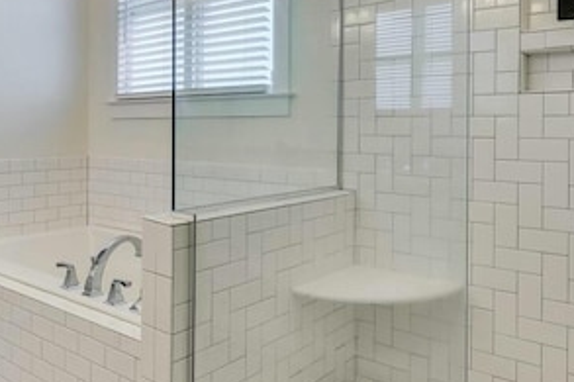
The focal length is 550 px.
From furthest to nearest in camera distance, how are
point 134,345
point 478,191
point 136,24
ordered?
point 136,24 > point 478,191 > point 134,345

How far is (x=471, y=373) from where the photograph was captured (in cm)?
209

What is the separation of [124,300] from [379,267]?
0.95 m

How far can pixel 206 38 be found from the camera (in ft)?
7.19

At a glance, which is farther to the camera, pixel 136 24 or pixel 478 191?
pixel 136 24

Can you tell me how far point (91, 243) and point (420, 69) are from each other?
7.38 feet

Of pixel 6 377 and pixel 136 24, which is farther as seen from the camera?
pixel 136 24

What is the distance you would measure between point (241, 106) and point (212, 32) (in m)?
0.34

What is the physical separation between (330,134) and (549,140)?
0.81m

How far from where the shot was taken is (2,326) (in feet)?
7.08

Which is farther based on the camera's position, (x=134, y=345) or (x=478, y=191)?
(x=478, y=191)

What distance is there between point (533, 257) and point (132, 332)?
1.34 metres

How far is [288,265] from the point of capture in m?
1.91

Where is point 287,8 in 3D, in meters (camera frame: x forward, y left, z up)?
(2.23, 0.00, 0.77)

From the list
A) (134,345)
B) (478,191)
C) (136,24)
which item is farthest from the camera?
(136,24)

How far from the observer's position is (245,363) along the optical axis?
176 cm

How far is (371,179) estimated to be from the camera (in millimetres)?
2179

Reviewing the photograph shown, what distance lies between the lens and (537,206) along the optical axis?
1908 mm

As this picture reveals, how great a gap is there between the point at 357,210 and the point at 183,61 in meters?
0.91

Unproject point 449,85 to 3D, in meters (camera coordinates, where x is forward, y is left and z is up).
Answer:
(1.89, -0.56, 0.37)

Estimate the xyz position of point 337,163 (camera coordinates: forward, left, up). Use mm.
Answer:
(2261, -206, 121)

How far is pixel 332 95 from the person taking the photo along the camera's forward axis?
87.8 inches

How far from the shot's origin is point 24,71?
307 cm
